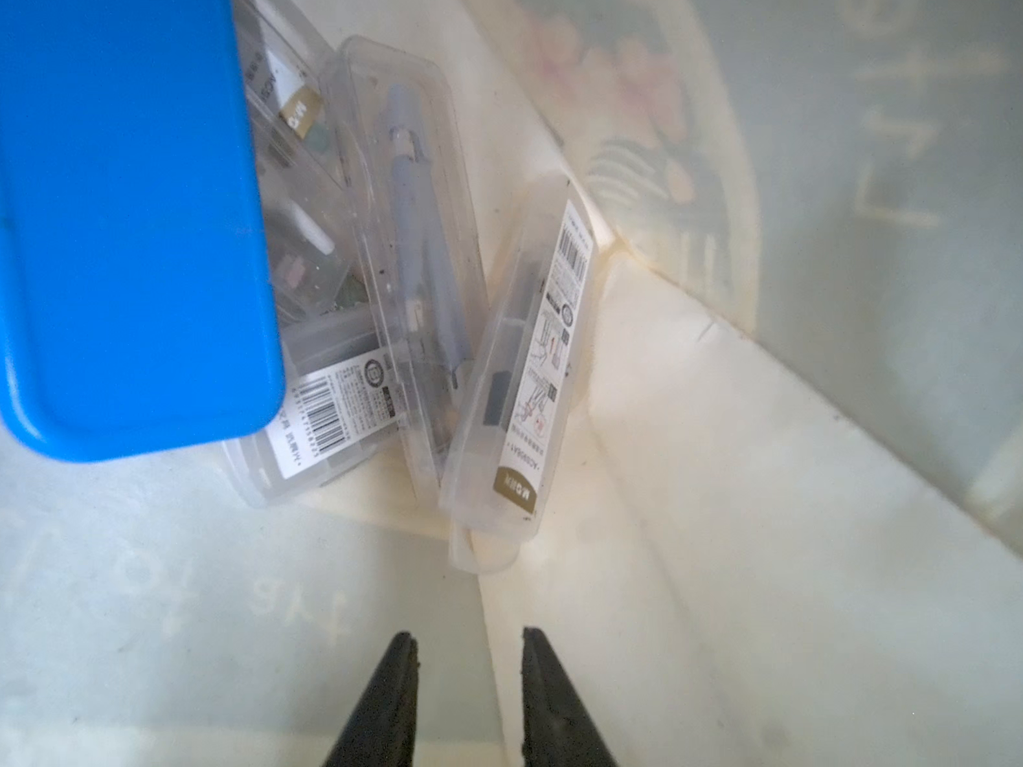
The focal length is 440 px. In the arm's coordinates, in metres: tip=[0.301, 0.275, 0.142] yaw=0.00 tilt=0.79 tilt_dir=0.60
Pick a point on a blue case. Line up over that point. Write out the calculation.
Blue case: pixel (69, 244)
Where the gripper would land: (343, 553)
Error right in the picture: about -0.064 m
Error up in the picture: about 0.078 m
Picture right, in the arm's axes = (cos(yaw), sin(yaw)) = (cos(0.00), sin(0.00)) = (1.000, 0.000)
Picture up, in the arm's axes = (-sin(yaw), cos(yaw)) = (0.000, 1.000)
Move = error right * picture right + error up * picture up = -0.064 * (1.000, 0.000) + 0.078 * (0.000, 1.000) = (-0.064, 0.078) m
Goal = tip + move = (0.301, 0.275) + (-0.064, 0.078) = (0.237, 0.353) m
Length of the move = sqrt((-0.064)^2 + 0.078^2) = 0.101 m
Lined up before the move (within 0.02 m)? 0.101 >= 0.02, so no
